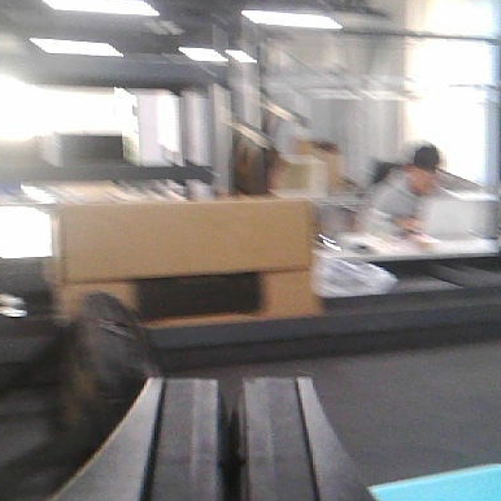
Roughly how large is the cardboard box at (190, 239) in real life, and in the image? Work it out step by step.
True span ≈ 46.2 cm
Opposite edges: (54, 244), (311, 235)
Span in pixels = √((311 − 54)² + (244 − 235)²) = 257 px
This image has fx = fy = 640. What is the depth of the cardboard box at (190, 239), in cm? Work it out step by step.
Depth = focal length × true span ÷ span in pixels = 640 × 46.2 ÷ 257 = 115.1 cm
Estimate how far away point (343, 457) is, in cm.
9.0
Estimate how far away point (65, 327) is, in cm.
107.1
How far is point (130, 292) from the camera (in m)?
1.131
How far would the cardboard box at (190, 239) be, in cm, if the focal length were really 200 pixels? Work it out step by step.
Depth = focal length × true span ÷ span in pixels = 200 × 46.2 ÷ 257 = 36.0 cm
